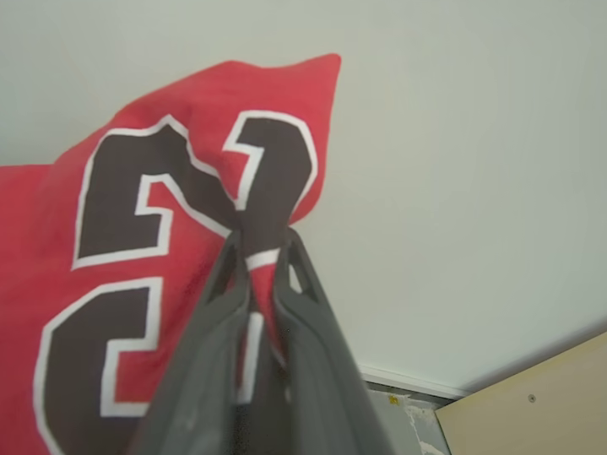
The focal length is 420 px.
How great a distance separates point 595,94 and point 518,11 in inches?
5.00

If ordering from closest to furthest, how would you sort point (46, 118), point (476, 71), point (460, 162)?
point (46, 118) < point (476, 71) < point (460, 162)

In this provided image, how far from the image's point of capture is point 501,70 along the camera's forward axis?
35.5 centimetres

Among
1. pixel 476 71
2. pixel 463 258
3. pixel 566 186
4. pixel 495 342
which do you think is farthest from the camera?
pixel 495 342

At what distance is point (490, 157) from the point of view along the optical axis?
415 mm

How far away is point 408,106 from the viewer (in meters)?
0.364

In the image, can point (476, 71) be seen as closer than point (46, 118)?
No

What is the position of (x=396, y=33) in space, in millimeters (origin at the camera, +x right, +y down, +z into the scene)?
(71, -149, 320)

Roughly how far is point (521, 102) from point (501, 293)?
0.939ft

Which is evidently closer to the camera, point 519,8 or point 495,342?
point 519,8

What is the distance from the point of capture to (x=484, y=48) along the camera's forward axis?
34.0 cm

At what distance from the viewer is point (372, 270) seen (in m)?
0.501

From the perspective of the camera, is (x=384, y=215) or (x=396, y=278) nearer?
(x=384, y=215)

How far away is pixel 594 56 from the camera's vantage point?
1.182 ft

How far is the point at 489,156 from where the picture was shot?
415 millimetres

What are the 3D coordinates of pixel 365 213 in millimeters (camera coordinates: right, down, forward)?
(65, -15, 439)

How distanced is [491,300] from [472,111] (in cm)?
30.6

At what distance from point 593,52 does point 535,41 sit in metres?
0.059

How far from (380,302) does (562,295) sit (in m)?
0.266

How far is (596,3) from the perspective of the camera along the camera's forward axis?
0.328m

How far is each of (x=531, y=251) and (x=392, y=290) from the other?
175 millimetres

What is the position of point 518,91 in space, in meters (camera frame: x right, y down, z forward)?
(0.189, -0.120, 0.372)

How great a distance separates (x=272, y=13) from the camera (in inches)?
11.60
